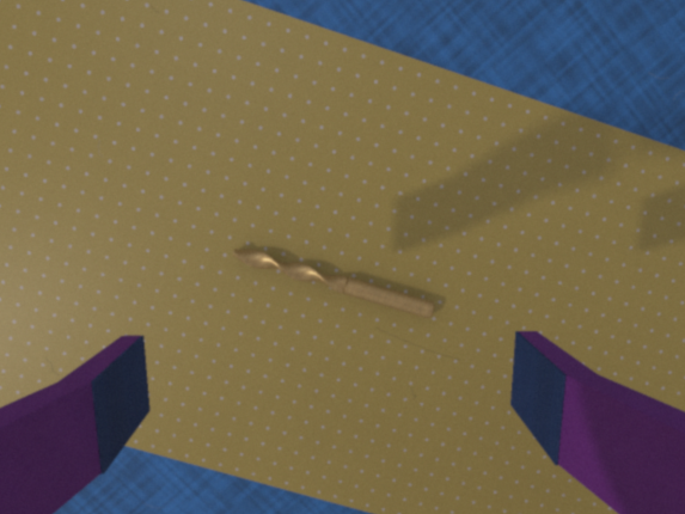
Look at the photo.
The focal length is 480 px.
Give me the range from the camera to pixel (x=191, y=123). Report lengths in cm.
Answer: 22
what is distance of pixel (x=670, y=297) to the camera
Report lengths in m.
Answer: 0.24
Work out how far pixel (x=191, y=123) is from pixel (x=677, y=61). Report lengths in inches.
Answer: 9
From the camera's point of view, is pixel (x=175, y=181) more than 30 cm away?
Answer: No
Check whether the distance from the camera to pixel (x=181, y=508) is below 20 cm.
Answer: No
